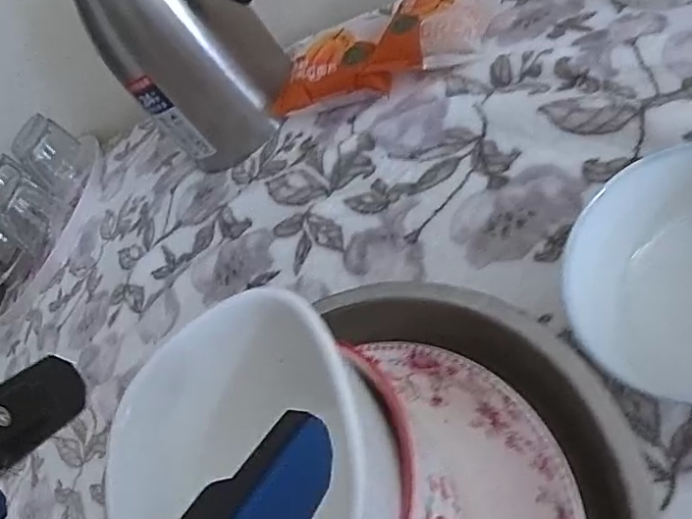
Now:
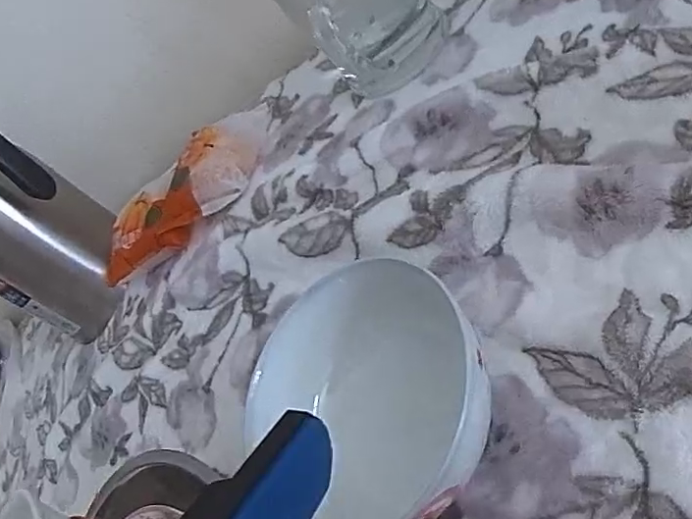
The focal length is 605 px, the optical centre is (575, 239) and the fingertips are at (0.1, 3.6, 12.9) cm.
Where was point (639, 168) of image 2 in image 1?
out of view
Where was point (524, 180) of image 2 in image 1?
out of view
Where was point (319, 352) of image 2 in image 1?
[646, 217]
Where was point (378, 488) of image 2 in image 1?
out of view
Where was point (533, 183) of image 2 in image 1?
out of view
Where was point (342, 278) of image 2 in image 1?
[689, 152]
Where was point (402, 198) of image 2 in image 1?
out of view
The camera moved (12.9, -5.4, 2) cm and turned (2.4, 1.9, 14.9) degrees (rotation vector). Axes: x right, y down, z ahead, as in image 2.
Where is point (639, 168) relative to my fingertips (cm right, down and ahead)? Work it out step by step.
In image 1: out of view, so can't triangulate
Estimated depth ≈ 25.6 cm
Right of the camera = (x - centre x) × depth / focal length = (639 - 575) × 25.6 / 605 = 2.7 cm
Down from the camera = (y - centre y) × depth / focal length = (168 - 239) × 25.6 / 605 = -3.0 cm
Offset = (right, down, depth) - fingertips = (2.7, -3.0, 25.6) - (0.1, 3.6, 12.9) = (2.6, -6.6, 12.7) cm
Would closing now pinch that exact spot? no
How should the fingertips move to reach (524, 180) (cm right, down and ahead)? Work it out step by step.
In image 1: out of view, so can't triangulate
Estimated depth ≈ 27.7 cm
Right of the camera = (x - centre x) × depth / focal length = (524 - 575) × 27.7 / 605 = -2.3 cm
Down from the camera = (y - centre y) × depth / focal length = (180 - 239) × 27.7 / 605 = -2.7 cm
Offset = (right, down, depth) - fingertips = (-2.3, -2.7, 27.7) - (0.1, 3.6, 12.9) = (-2.4, -6.3, 14.8) cm
Would closing now pinch that exact spot? no
